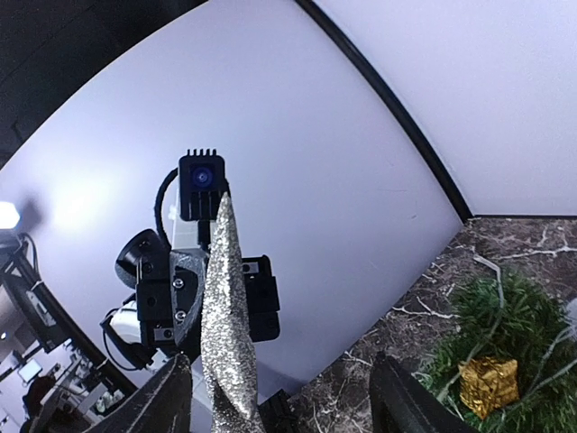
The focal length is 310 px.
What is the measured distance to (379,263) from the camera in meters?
0.773

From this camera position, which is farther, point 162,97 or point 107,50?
point 107,50

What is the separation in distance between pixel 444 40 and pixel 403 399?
0.677 metres

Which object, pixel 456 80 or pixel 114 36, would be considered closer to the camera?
pixel 456 80

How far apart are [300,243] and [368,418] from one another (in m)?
0.419

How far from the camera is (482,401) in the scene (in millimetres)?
140

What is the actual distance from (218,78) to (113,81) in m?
0.269

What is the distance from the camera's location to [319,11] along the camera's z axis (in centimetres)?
72.2

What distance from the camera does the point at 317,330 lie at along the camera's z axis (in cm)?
74.0

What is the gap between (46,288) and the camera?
0.601 meters

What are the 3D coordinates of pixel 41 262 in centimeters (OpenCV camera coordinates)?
(-58.9, 11.3, 60.1)

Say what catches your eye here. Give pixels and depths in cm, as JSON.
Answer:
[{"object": "star", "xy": [226, 336], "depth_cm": 8.5}]

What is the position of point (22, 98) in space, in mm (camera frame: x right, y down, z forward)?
(-2129, -976, 1794)

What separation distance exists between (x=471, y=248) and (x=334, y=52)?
24.58 inches

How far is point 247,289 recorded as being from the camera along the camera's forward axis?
0.230 m

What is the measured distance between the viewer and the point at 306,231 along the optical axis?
0.734 m

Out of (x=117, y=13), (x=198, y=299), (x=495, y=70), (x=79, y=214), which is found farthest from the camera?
(x=117, y=13)

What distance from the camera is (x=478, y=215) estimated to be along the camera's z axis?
0.765 metres
